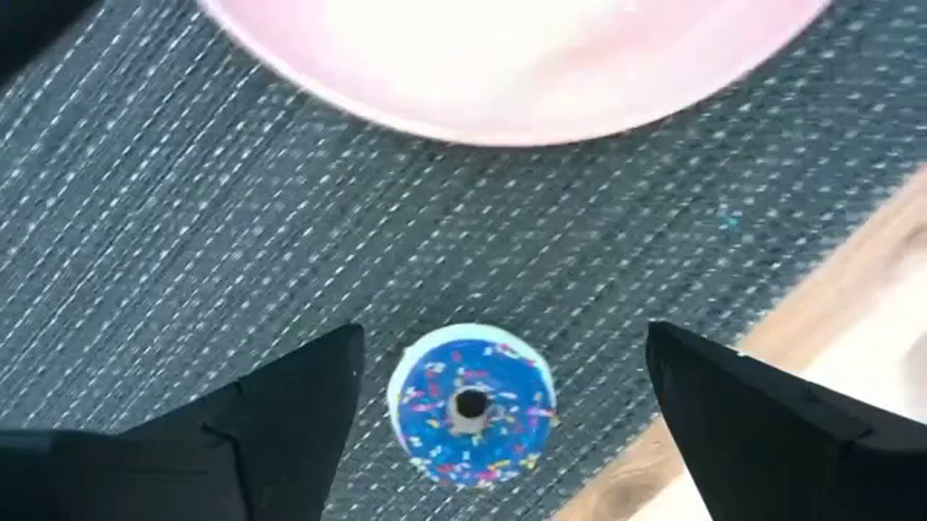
[request] Is the small blue-iced sprinkled donut at [471, 400] at a distance of less than 8 cm from the tips of the gripper fingers? Answer yes or no.
[reply] yes
